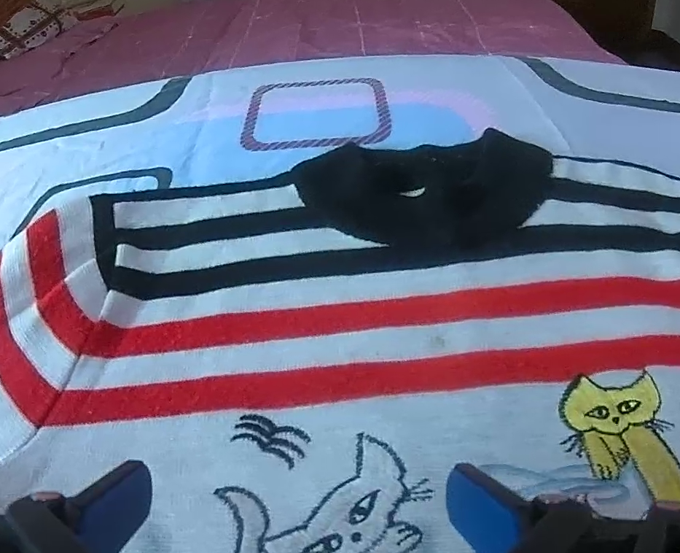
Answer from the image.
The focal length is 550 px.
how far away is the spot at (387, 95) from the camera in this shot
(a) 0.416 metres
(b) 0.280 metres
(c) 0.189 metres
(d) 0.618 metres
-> (a)
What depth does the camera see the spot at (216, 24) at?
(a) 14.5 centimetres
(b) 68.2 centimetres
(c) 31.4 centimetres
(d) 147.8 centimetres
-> (d)
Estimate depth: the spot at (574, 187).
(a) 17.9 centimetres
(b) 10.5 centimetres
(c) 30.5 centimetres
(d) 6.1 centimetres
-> (c)
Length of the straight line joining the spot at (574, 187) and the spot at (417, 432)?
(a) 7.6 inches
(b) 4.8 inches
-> (a)
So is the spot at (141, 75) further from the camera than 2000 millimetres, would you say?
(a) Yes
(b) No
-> (b)
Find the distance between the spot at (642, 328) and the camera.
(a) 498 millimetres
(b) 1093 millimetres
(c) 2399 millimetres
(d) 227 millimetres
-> (d)
